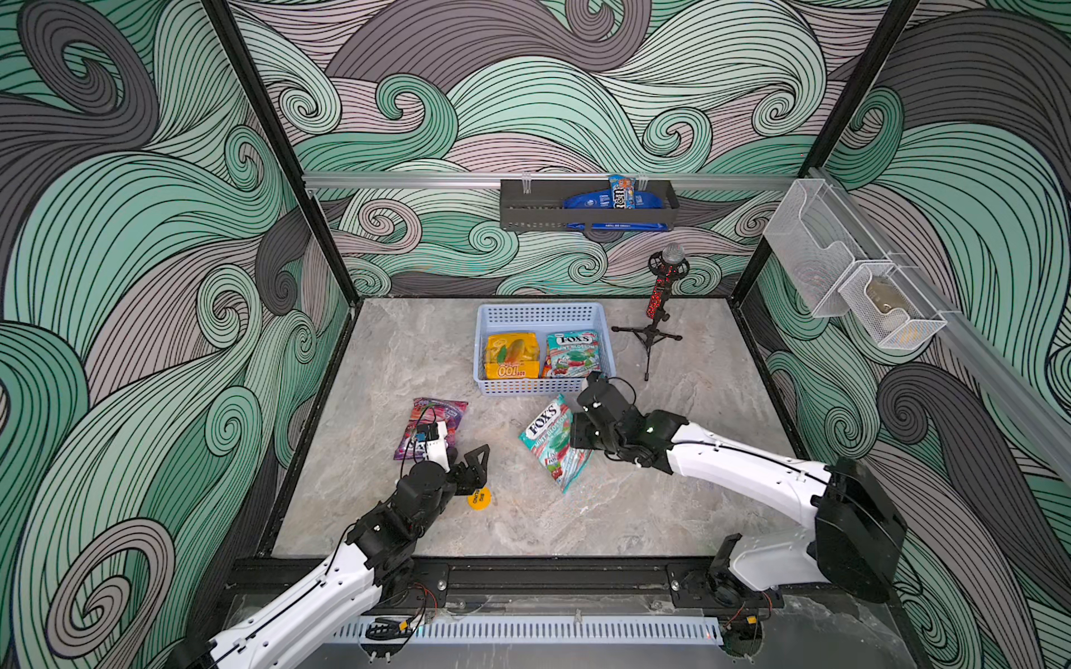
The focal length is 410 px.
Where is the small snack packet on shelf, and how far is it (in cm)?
(623, 187), 92.5 cm
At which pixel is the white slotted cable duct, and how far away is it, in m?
(700, 630), 0.707 m
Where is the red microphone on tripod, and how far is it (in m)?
(671, 264), 0.962 m
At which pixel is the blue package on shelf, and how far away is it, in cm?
(643, 199), 93.9 cm
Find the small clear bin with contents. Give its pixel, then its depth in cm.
(896, 315), 64.7 cm
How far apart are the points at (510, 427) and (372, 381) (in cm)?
38.1
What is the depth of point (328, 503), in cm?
84.8
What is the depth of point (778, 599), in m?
0.73
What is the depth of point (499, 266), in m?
1.20
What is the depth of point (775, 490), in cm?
46.4
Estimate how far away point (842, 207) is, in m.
0.81
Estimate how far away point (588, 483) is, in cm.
87.5
